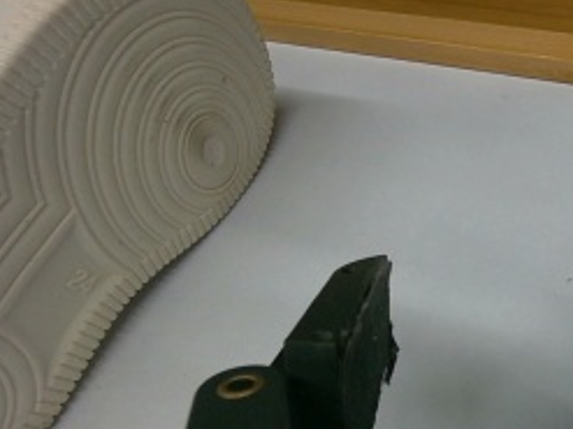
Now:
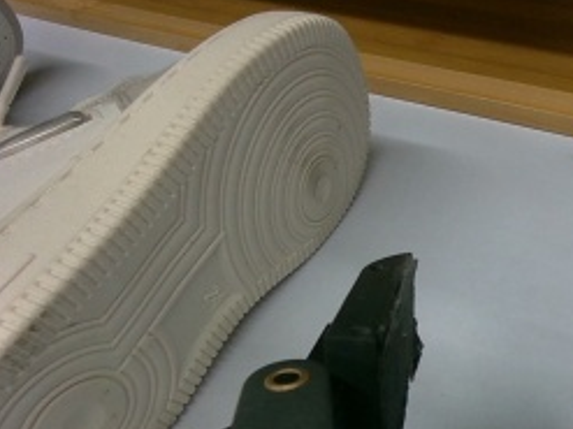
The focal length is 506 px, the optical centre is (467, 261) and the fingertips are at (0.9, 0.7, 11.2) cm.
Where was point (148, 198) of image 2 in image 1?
out of view
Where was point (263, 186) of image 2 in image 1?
[123, 152]
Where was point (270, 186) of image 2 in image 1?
[134, 151]
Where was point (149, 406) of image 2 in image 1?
[8, 410]
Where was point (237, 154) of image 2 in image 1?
[74, 114]
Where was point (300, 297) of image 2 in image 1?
[206, 274]
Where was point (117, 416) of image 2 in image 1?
out of view
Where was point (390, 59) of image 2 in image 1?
[303, 3]
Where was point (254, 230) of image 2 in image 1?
[122, 203]
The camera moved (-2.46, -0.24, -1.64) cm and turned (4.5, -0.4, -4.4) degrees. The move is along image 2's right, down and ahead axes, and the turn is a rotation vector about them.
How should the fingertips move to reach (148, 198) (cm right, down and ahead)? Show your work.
Match in image 1: out of view, so can't triangulate
Estimated depth ≈ 11.2 cm
Right of the camera = (x - centre x) * depth / focal length = (148 - 467) * 11.2 / 506 = -7.1 cm
Down from the camera = (y - centre y) * depth / focal length = (198 - 261) * 11.2 / 506 = -1.4 cm
From the fingertips = (right, down, depth) - fingertips = (-7.1, -1.4, 11.2) - (0.9, 0.7, 11.2) = (-8.0, -2.1, 0.0) cm
Is that point where the fingertips would close? no
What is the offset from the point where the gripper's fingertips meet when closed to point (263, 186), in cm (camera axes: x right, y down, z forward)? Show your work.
Match in image 1: (123, 152)
Lens distortion: small
Corrected for the turn = (123, 152) rotated by (-4.5, 0.4, 4.4) degrees = (141, 168)
Disparity in x = 141 - 263 = -122 px
Pixels from centre = 141 - 467 = -326 px
Depth = (focal length * move right - pixels from centre * move ahead) / disparity = (506 * (-2.46) - (-326) * (-1.64)) / (-122) = (-1244.76 - 534.64) / (-122) = -1779.4 / (-122) = 14.6 cm
Right of the camera = (x - centre x) * depth / focal length = (263 - 467) * 14.6 / 506 = -5.9 cm
Down from the camera = (y - centre y) * depth / focal length = (186 - 261) * 14.6 / 506 = -2.2 cm
From the fingertips = (right, down, depth) - fingertips = (-5.9, -2.2, 14.6) - (0.9, 0.7, 11.2) = (-6.8, -2.9, 3.4) cm
Is that point where the fingertips would close? no
